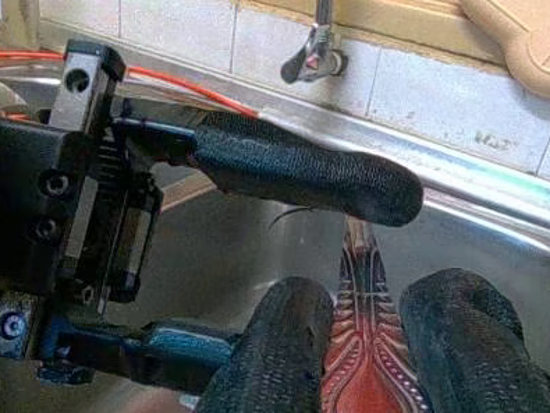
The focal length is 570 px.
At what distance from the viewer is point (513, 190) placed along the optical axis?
1.685 ft

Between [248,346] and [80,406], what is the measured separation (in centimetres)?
39.9

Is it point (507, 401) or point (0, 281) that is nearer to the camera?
point (507, 401)

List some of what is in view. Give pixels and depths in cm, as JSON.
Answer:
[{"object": "ornate utensil handle", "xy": [369, 380], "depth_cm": 8.6}]

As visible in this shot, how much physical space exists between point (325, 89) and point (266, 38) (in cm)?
9.4

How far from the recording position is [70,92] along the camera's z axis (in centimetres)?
14.5

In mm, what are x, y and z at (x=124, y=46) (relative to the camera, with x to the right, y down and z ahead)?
(-197, -210, 773)

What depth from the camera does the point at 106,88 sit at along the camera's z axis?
150 mm

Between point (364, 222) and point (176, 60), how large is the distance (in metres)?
0.636

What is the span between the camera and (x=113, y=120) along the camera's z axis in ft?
0.491

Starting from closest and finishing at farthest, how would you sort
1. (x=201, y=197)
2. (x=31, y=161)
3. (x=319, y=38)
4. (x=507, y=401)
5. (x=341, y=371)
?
1. (x=507, y=401)
2. (x=341, y=371)
3. (x=31, y=161)
4. (x=201, y=197)
5. (x=319, y=38)

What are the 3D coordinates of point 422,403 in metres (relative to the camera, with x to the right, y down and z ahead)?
(0.021, 0.028, 0.077)

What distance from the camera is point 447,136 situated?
561 mm

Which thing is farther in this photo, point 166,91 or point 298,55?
point 166,91

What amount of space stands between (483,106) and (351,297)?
475mm

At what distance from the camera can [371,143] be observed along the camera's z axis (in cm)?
58.0

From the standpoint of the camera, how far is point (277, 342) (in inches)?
2.94

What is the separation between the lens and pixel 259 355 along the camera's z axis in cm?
7.2
